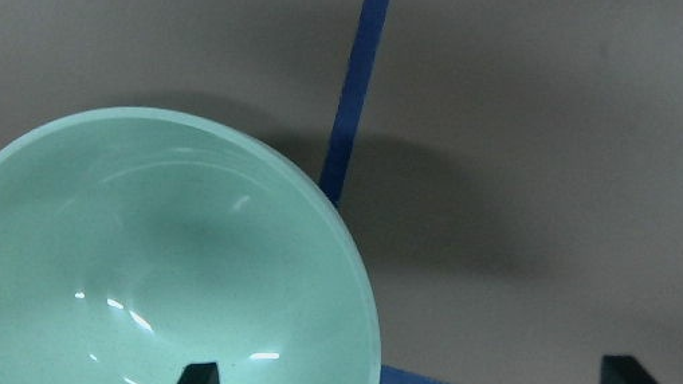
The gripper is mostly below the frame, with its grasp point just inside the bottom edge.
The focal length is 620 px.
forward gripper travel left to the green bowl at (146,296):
9.4 cm
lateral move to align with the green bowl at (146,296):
10.0 cm left
